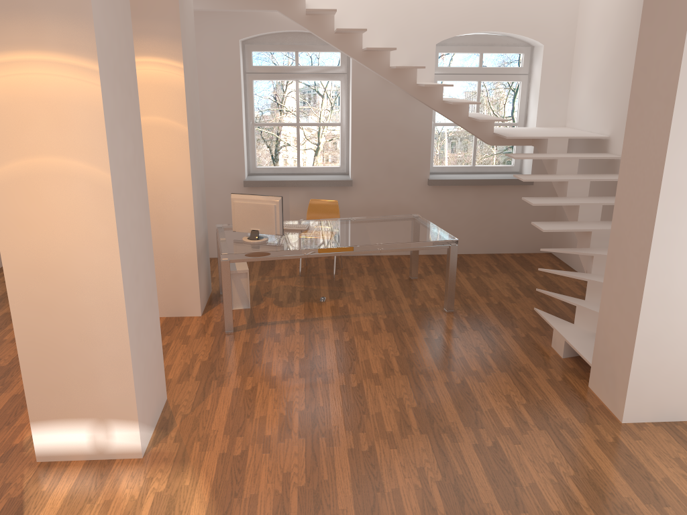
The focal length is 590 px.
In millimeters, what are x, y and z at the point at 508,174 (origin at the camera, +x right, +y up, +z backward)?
(2169, 1100, -7834)

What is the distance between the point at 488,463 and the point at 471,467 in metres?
0.12

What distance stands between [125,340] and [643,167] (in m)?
3.33

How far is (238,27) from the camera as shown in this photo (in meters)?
6.81

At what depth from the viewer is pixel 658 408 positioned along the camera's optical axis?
13.2 ft

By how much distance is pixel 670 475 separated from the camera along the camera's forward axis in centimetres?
353

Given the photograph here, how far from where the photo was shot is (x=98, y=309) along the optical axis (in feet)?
11.0

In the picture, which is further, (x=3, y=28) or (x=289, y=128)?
(x=289, y=128)

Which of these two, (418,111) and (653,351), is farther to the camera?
(418,111)

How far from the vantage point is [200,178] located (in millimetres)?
5838

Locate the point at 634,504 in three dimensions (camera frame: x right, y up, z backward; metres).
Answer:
(1.61, -1.36, -3.28)

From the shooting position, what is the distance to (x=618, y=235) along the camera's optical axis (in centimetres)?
406

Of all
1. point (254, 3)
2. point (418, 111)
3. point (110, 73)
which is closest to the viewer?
point (110, 73)

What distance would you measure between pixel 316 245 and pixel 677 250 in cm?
292

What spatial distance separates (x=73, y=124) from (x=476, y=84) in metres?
7.34

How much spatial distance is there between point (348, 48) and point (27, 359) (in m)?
4.45

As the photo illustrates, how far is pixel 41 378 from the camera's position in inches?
136

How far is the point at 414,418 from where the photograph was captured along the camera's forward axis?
4.09m

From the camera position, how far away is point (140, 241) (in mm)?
3685

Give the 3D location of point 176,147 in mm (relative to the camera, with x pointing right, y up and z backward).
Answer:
(-1482, 981, -5287)

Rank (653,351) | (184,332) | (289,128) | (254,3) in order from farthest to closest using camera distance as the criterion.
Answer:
(289,128) > (254,3) > (184,332) > (653,351)

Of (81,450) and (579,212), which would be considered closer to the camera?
(81,450)

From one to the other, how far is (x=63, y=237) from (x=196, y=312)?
2.63 metres
